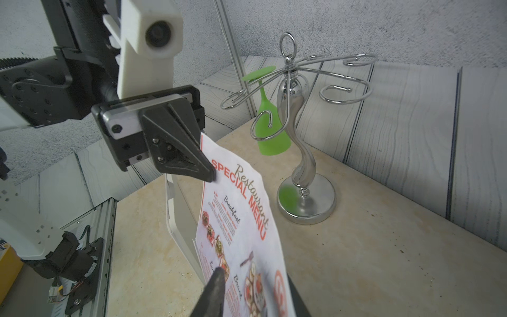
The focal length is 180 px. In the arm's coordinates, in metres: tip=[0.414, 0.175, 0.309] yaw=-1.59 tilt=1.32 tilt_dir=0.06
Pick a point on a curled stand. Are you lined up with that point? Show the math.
Curled stand: pixel (307, 196)
Spot straight below the gripper: (253, 273)
Offset right in the image: about 0.067 m
Offset up in the image: about 0.251 m
Image right, in the arm's axes = (cos(yaw), sin(yaw)) = (cos(-1.59), sin(-1.59)) = (-0.019, -1.000)
Image up, in the arm's axes = (-sin(yaw), cos(yaw)) = (1.000, -0.019)
Move = offset right * image right + offset up * image up = 0.067 * (-0.019, -1.000) + 0.251 * (1.000, -0.019) = (0.250, -0.072) m
Target = tip + move = (0.414, 0.175) + (0.250, -0.072) = (0.664, 0.103) m
Distance to move = sqrt(0.250^2 + (-0.072)^2) = 0.260 m
Lined up (within 0.02 m)? 0.260 >= 0.02, so no
